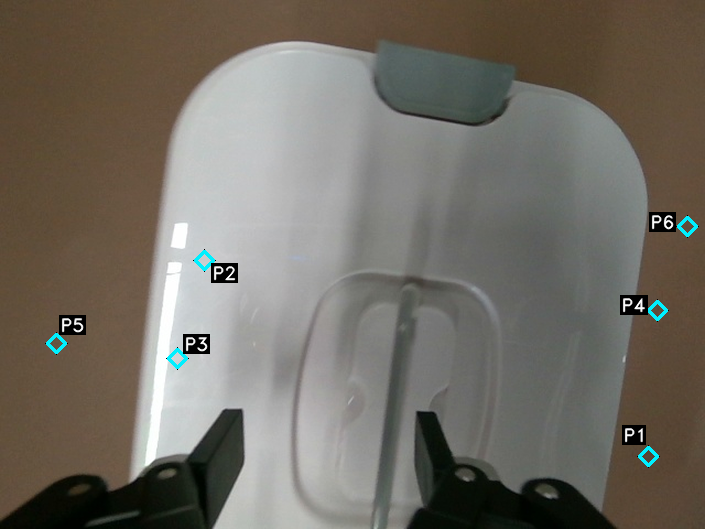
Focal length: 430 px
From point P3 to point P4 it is 13.5 inches.
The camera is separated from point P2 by 9.0 inches.
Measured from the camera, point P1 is 13.3 inches away.
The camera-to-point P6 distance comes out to 13.0 inches.
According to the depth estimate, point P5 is 12.3 inches from the camera.
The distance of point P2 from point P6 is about 14.0 inches.
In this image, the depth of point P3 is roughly 8.7 inches.
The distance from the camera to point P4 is 12.9 inches.
